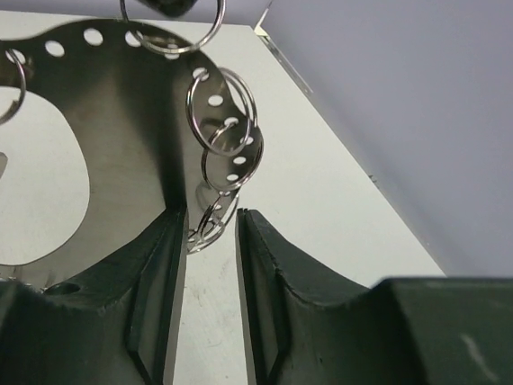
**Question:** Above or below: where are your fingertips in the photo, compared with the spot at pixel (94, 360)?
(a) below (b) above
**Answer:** (b) above

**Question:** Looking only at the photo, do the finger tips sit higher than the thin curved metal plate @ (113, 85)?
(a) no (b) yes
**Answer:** (a) no

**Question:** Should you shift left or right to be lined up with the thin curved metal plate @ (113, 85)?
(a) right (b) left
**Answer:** (b) left

